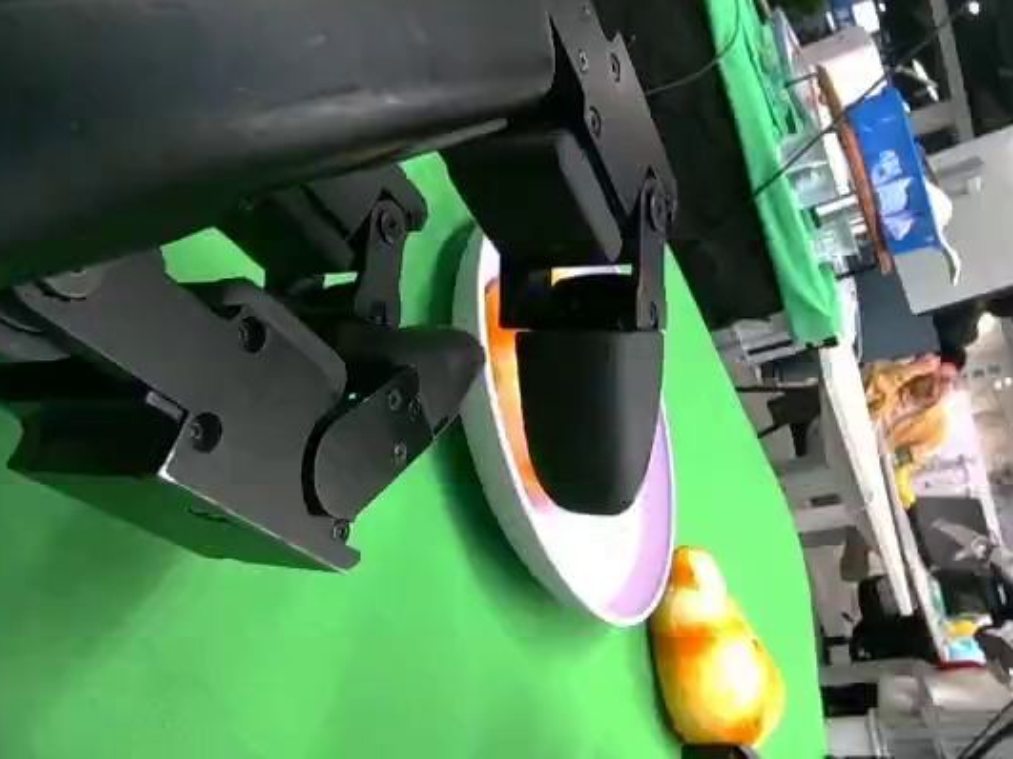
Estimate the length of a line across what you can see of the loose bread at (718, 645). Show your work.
Real size ≈ 5.6 cm
Opposite edges: (653, 656), (757, 639)
Size in pixels = √((757 - 653)² + (656 - 639)²) = 105 px
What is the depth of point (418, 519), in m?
0.24
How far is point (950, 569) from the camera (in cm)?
270.2
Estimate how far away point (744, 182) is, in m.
0.99
